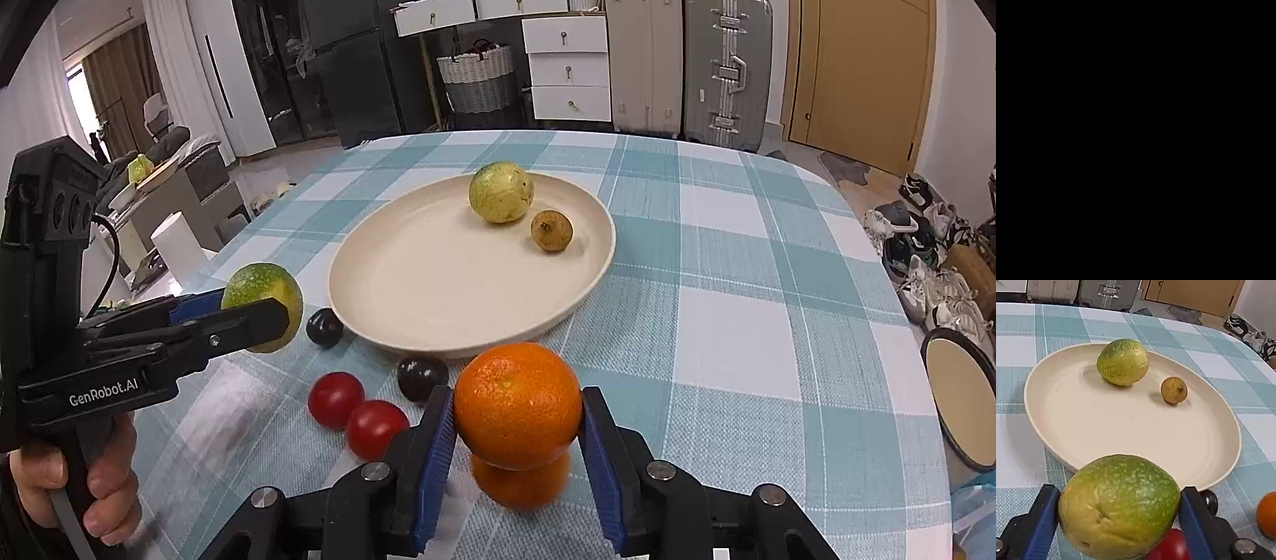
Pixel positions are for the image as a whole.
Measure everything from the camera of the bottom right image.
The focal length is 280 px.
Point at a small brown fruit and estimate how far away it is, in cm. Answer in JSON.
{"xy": [1173, 390], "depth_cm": 29.7}
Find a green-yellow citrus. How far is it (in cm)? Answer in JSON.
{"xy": [1120, 513], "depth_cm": 9.8}
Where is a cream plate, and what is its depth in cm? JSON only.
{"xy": [1080, 426], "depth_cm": 24.9}
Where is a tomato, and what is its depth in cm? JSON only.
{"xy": [1168, 558], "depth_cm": 15.4}
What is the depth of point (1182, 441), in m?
0.271
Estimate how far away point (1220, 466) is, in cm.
24.1
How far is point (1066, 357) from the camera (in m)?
0.298
